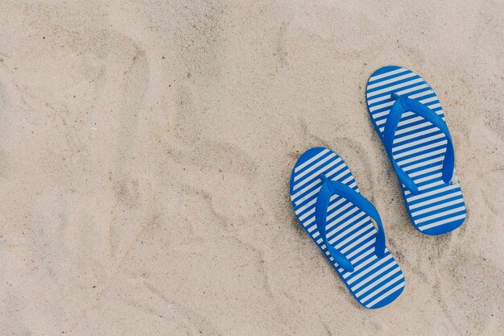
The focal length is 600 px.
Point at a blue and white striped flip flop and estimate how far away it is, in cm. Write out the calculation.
Location: (417, 147)
Edges: (388, 66), (446, 232)
Span in the image = √((446 - 388)² + (232 - 66)²) = 176 px
Actual span ≈ 25.9 cm
Depth = focal length × actual span / span in the image = 600 × 25.9 / 176 = 88.3 cm
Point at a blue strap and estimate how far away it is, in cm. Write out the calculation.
Location: (427, 115)
Edges: (396, 93), (445, 182)
Span in the image = √((445 - 396)² + (182 - 93)²) = 102 px
Actual span ≈ 14.3 cm
Depth = focal length × actual span / span in the image = 600 × 14.3 / 102 = 84.1 cm
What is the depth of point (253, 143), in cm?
86.8
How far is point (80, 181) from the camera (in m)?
0.85
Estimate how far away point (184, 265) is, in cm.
87.3
